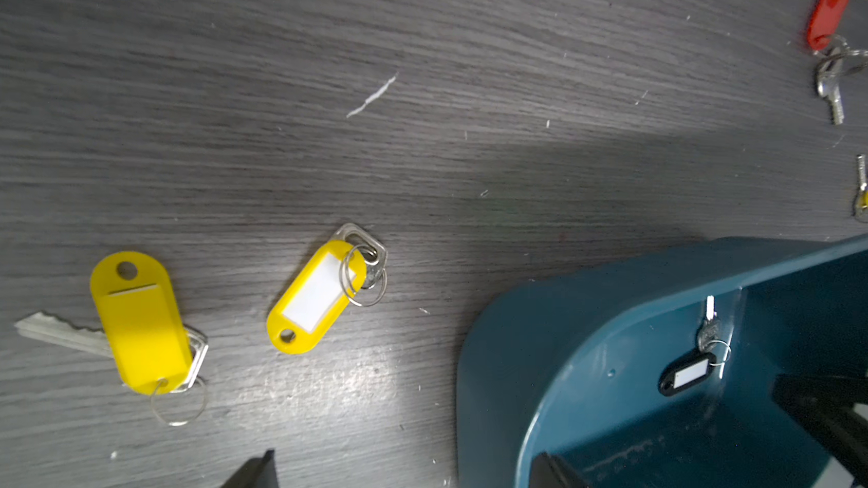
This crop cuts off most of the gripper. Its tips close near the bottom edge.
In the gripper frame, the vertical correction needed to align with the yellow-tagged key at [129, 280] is 38 millimeters up.
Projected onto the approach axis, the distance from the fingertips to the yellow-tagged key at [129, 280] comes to 41 millimeters.
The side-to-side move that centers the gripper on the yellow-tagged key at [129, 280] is 89 millimeters to the left.
